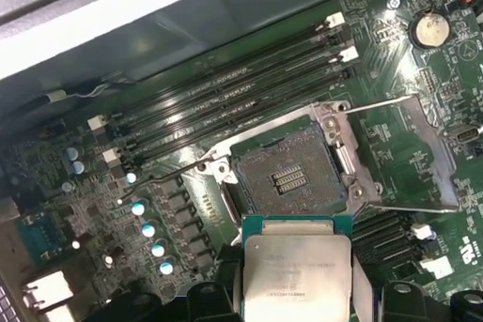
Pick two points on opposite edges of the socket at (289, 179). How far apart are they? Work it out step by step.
Real size ≈ 5.9 cm
Endpoints: (246, 196), (334, 162)
Size in pixels = √((334 − 246)² + (196 − 162)²) = 94 px
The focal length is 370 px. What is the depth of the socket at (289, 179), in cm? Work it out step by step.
Distance = focal length × real size ÷ size in pixels = 370 × 5.9 ÷ 94 = 23.2 cm
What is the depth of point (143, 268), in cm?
24.1
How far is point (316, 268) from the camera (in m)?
0.143
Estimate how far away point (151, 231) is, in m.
0.230
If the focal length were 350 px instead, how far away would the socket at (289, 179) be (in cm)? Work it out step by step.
Distance = focal length × real size ÷ size in pixels = 350 × 5.9 ÷ 94 = 22.0 cm
